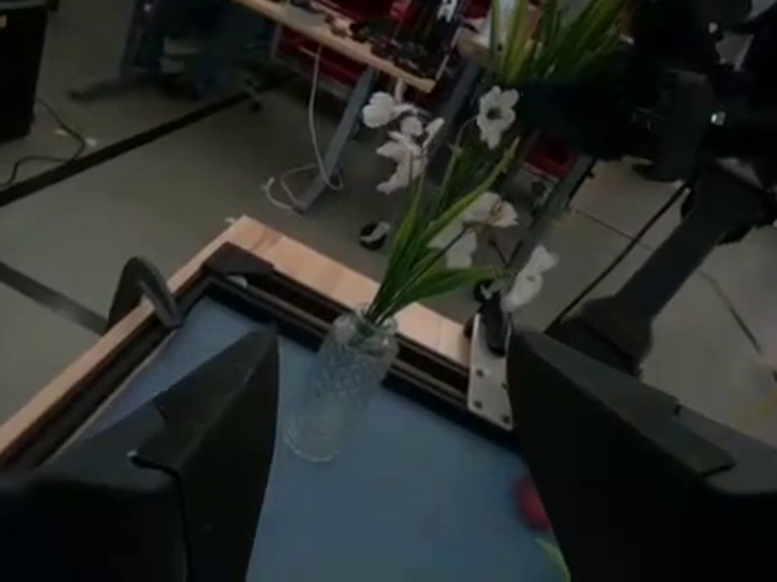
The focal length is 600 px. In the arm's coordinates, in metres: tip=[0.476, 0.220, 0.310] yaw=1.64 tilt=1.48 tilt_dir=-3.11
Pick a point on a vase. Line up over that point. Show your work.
Vase: pixel (339, 385)
Going straight down, the gripper lands: below the picture
Gap right in the picture ≈ 0.062 m
Gap up in the picture ≈ 0.270 m
Picture right, in the arm's axes = (cos(yaw), sin(yaw)) = (cos(1.64), sin(1.64)) = (-0.069, 0.998)
Picture up, in the arm's axes = (-sin(yaw), cos(yaw)) = (-0.998, -0.069)
Move = gap right · picture right + gap up · picture up = 0.062 · (-0.069, 0.998) + 0.270 · (-0.998, -0.069) = (-0.274, 0.043) m
Target = tip + move = (0.476, 0.220) + (-0.274, 0.043) = (0.202, 0.263) m
Length of the move = √((-0.274)² + 0.043²) = 0.277 m
Already lined up (within 0.02 m)? 0.277 ≥ 0.02, so no
